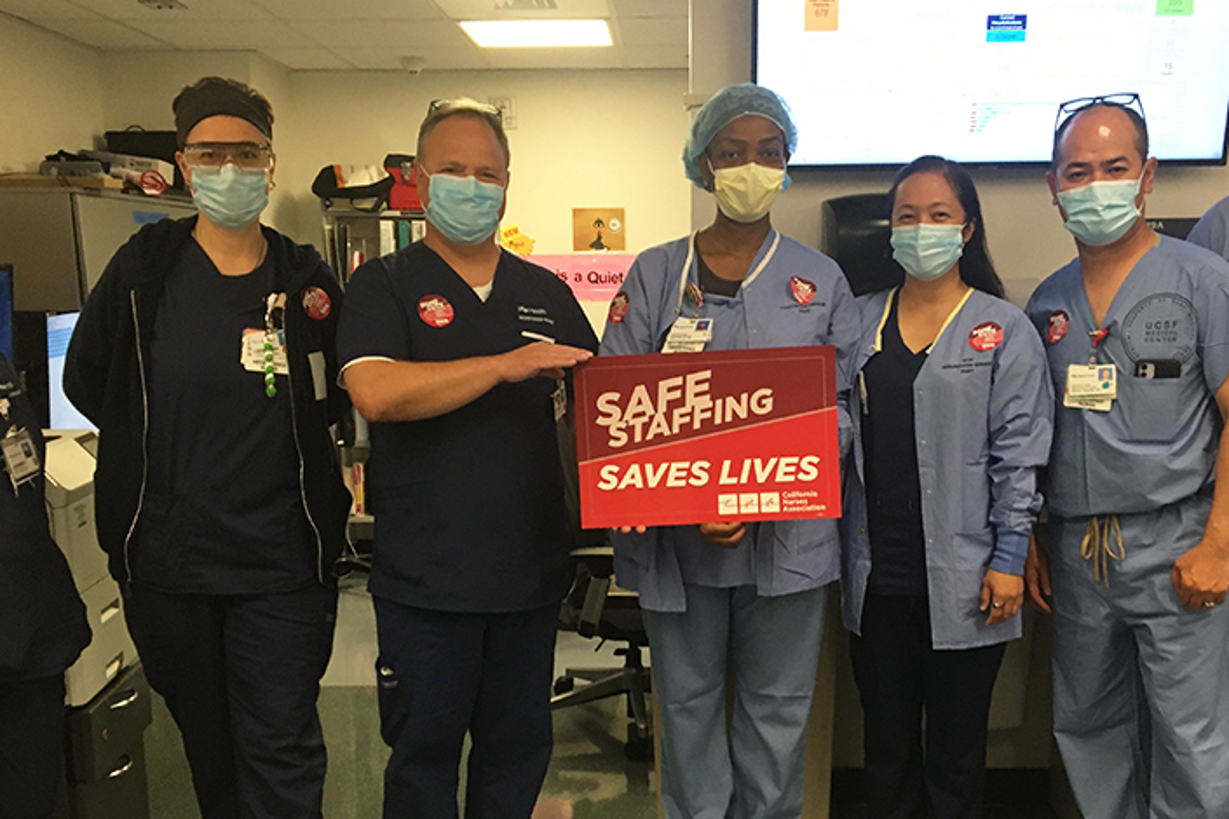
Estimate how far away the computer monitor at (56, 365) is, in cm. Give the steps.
Opposite edges: (68, 312), (73, 429)
Physical span ≈ 38.0 cm
Span in pixels = √((73 - 68)² + (429 - 312)²) = 117 px
Focal length ≈ 880 px
Distance from the camera = focal length · physical span / span in pixels = 880 · 38.0 / 117 = 285.8 cm
